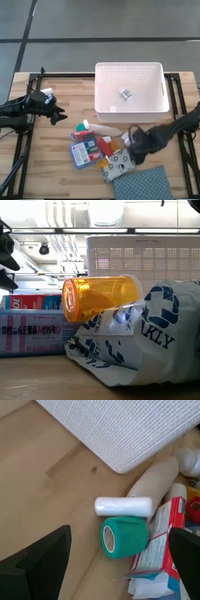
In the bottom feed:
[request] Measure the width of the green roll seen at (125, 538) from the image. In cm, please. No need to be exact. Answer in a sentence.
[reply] A grasp on the green roll seen at (125, 538) requires a jaw opening of about 6 cm.
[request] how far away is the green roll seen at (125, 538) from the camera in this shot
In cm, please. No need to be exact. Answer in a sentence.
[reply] Looking through the camera, the green roll seen at (125, 538) is about 22 cm away.
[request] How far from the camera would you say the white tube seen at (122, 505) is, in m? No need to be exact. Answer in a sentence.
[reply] The white tube seen at (122, 505) appears at a camera distance of 0.23 m.
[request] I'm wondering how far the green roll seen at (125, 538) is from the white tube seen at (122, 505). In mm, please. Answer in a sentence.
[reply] In the real scene, the white tube seen at (122, 505) and the green roll seen at (125, 538) are separated by 42 mm, point to point.
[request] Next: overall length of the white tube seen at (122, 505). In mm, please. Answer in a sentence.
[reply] Measured end to end, the white tube seen at (122, 505) is approximately 75 mm.
